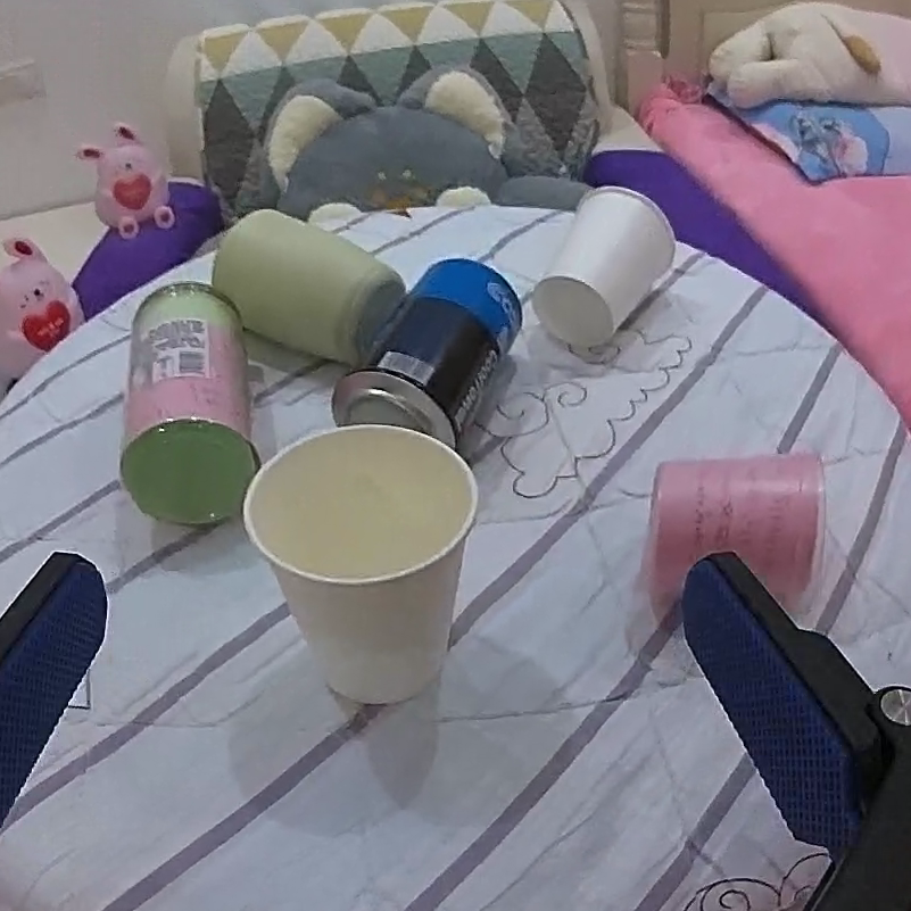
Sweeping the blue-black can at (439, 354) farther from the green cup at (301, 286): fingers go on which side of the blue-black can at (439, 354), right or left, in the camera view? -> Left.
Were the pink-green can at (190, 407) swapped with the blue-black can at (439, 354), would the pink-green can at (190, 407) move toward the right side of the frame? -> Yes.
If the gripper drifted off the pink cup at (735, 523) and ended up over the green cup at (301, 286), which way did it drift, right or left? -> Left.
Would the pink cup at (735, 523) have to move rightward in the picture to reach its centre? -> No.
